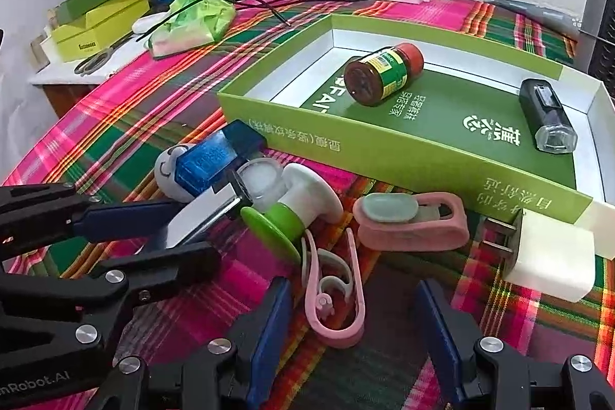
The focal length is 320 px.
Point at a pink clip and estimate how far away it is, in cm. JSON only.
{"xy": [440, 234], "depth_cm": 12.5}
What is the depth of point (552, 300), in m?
0.12
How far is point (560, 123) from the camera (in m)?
0.16
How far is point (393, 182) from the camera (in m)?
0.16
